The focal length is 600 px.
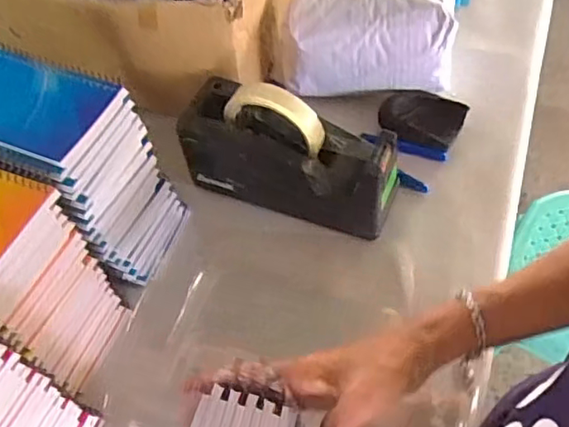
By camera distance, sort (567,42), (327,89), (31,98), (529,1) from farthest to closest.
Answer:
(567,42) → (529,1) → (327,89) → (31,98)

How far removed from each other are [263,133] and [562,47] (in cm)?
151.8

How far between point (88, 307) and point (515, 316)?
1.084 feet

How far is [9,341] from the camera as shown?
0.42 m

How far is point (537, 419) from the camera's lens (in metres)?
0.29

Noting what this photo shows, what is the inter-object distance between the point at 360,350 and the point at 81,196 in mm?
234

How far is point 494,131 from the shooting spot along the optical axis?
623 mm

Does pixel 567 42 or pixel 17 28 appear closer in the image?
pixel 17 28

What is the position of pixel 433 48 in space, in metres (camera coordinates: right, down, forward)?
(0.149, -0.164, 0.586)

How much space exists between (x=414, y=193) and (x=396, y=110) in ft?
0.32

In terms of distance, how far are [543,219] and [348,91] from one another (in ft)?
1.31

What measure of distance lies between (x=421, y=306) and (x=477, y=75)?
296 millimetres

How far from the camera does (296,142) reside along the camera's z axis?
1.777 feet

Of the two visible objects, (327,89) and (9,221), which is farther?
(327,89)

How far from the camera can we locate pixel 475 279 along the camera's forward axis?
1.804 ft

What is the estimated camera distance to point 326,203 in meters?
0.55

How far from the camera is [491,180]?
23.47 inches

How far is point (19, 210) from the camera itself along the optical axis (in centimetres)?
40.9

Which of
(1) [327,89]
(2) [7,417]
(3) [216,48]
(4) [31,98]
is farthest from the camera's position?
(1) [327,89]

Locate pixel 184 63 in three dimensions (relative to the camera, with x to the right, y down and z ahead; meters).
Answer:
(-0.096, -0.145, 0.585)

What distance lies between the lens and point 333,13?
608 millimetres

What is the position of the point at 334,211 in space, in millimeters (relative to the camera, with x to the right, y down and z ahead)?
(47, -2, 555)
